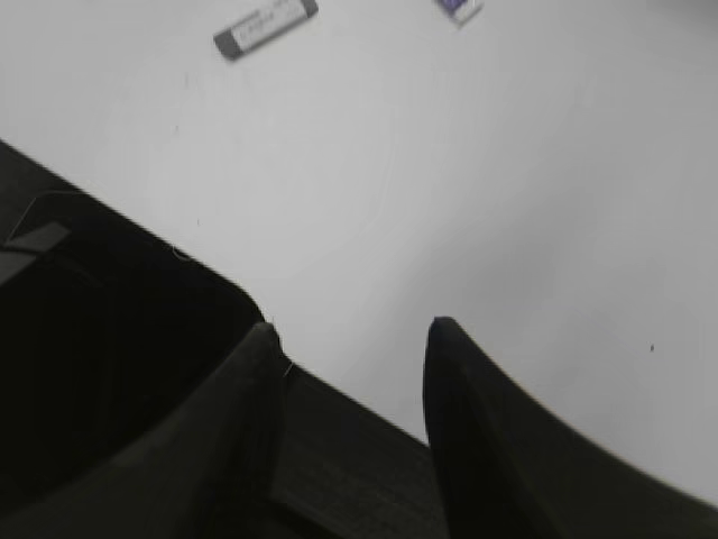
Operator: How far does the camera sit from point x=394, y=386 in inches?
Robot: Estimated at 14.1 in.
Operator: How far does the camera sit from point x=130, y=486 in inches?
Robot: Estimated at 2.5 in.
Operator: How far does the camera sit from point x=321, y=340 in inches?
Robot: Estimated at 13.9 in.
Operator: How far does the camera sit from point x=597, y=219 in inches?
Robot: Estimated at 13.7 in.
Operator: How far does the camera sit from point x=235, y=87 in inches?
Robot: Estimated at 13.2 in.
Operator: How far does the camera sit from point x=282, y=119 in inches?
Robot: Estimated at 13.3 in.
